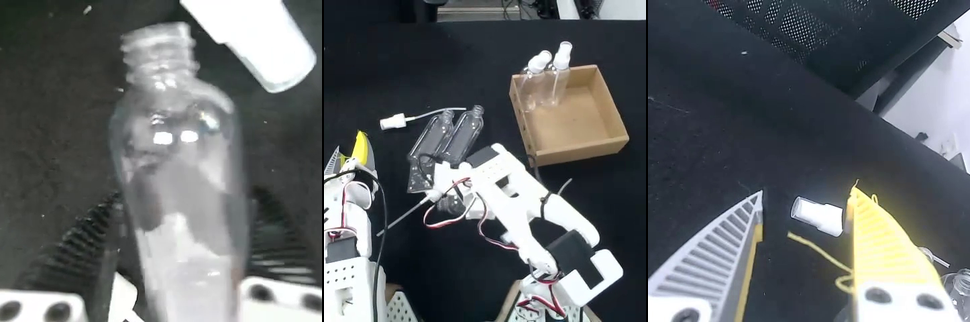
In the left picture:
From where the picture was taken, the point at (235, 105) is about 113 millimeters away.
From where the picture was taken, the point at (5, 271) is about 162 millimeters away.
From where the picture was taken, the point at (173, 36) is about 98 millimeters away.
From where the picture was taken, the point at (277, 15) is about 88 millimeters away.
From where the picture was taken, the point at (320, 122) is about 116 millimeters away.
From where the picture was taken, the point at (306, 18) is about 98 millimeters away.
